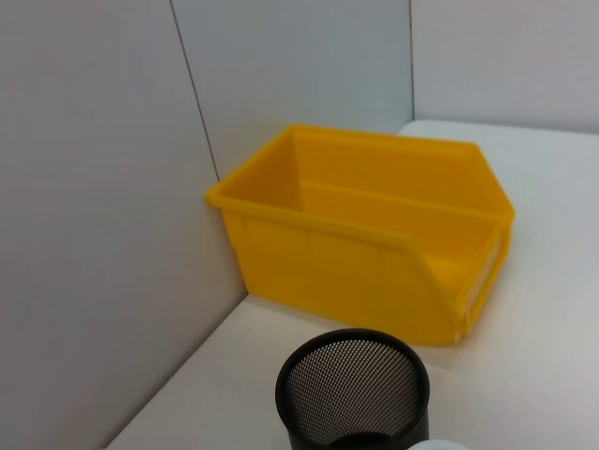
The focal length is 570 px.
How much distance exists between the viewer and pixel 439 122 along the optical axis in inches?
31.06

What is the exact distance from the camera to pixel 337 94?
2.043ft

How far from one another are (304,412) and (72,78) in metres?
0.25

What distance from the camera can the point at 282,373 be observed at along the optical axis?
32.1 cm

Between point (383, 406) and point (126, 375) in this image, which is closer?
point (383, 406)

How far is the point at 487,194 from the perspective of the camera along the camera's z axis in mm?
482

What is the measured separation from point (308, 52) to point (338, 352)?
0.33m

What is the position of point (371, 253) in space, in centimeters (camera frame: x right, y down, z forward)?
(5.6, 1.9, 41.2)

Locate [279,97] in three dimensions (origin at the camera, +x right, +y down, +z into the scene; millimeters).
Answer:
(-13, -121, 534)

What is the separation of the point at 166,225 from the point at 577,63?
1.714 ft

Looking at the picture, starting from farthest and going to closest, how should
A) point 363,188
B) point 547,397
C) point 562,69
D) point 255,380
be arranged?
1. point 562,69
2. point 363,188
3. point 255,380
4. point 547,397

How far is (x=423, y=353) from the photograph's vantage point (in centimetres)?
45.5

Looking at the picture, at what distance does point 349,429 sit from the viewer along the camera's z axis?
1.266ft

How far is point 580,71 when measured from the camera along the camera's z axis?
2.209 ft

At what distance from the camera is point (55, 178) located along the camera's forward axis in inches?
13.90

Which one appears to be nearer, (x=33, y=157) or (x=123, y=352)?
(x=33, y=157)

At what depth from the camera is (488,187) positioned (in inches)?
18.81

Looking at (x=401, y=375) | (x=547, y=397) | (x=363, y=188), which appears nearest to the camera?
(x=401, y=375)

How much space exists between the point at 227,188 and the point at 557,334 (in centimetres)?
28.7

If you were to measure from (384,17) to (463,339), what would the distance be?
1.329ft

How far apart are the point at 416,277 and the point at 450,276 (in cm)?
12.9

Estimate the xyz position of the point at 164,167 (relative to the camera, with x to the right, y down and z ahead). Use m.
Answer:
(-0.096, -0.045, 0.427)
